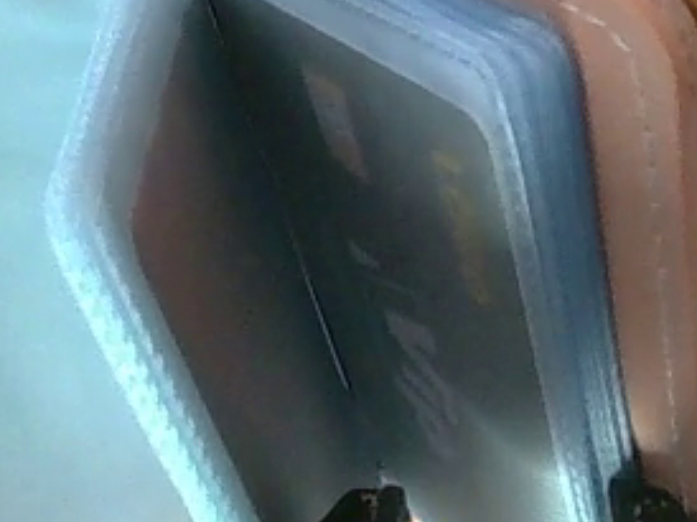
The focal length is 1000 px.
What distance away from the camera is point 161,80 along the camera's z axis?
0.288 feet

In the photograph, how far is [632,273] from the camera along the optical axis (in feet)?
0.227

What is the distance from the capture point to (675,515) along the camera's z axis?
3.19 inches

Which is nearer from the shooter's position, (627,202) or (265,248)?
(627,202)

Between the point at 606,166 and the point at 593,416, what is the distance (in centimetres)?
2.2

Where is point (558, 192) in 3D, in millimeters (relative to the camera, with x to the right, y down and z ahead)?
(14, -5, 67)

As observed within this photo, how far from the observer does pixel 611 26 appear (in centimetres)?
6.0

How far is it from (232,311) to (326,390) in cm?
2.6

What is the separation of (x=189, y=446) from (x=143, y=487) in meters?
0.057

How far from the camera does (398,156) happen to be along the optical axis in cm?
8.0

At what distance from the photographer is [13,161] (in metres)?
0.115

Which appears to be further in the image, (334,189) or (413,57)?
(334,189)

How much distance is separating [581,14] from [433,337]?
38 mm

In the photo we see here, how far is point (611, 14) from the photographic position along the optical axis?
0.060 metres

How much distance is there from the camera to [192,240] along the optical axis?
8.8cm

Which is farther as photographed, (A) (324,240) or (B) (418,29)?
(A) (324,240)

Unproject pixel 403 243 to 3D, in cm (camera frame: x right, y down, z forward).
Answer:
(0.5, -0.2, 8.8)

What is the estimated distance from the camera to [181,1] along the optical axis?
0.314 feet

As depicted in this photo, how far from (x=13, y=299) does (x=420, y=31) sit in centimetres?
7.0

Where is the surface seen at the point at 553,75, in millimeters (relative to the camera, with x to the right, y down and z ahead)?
(13, -12, 63)
